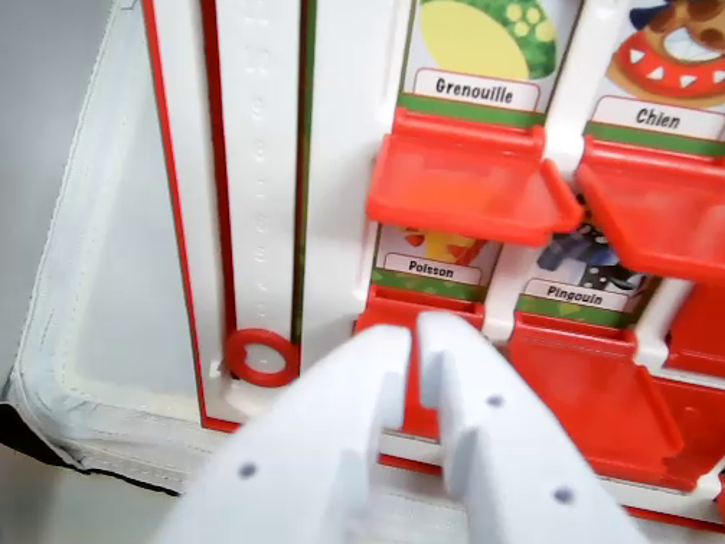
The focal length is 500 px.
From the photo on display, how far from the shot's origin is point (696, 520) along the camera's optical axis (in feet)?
0.45

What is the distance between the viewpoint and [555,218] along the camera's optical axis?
0.229 feet

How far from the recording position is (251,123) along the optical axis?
92 mm

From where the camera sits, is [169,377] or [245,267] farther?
[169,377]

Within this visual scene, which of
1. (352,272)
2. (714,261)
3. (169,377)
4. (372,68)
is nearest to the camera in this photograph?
(714,261)

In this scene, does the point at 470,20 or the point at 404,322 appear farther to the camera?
the point at 404,322

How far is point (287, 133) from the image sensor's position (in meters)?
0.09

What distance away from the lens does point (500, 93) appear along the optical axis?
0.283 ft

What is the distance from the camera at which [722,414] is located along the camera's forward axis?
11.3cm

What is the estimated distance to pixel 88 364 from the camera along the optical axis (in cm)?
16.0

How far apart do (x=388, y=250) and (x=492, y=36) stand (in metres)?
0.05

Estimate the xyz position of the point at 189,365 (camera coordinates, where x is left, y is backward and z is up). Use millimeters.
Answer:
(55, -159, -30)

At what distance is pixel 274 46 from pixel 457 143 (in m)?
0.04

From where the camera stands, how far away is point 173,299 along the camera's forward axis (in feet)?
0.54

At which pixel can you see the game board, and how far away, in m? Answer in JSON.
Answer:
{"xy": [329, 124], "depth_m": 0.088}

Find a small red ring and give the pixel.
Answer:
[260,358]

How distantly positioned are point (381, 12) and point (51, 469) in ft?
0.58

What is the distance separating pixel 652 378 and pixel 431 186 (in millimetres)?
74

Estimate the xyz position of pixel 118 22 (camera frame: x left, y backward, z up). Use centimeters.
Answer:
(8.9, -18.4, 9.2)
